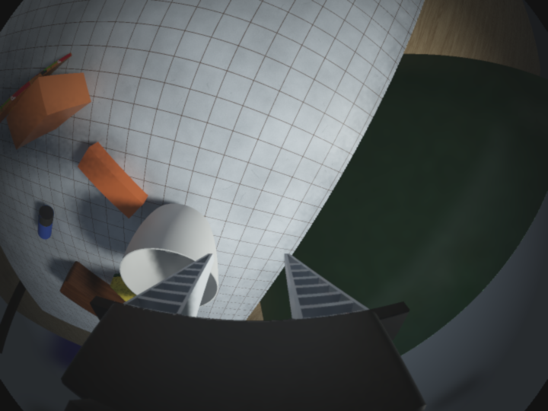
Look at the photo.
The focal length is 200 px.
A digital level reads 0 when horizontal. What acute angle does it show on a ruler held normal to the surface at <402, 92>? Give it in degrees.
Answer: 0
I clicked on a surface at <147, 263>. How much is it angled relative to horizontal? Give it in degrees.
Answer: 83
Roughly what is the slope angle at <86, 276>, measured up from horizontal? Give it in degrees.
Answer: 90
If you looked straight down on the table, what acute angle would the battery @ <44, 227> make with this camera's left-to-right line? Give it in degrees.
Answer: 40
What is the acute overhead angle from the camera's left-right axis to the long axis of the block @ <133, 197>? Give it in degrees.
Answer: 58
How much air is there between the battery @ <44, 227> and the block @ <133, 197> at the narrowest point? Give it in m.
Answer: 0.115
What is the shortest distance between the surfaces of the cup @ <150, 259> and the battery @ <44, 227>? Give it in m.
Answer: 0.153
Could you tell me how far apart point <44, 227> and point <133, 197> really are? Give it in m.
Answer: 0.180
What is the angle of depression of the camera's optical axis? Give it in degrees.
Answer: 55
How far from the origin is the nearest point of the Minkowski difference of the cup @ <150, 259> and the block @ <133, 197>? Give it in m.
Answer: 0.013
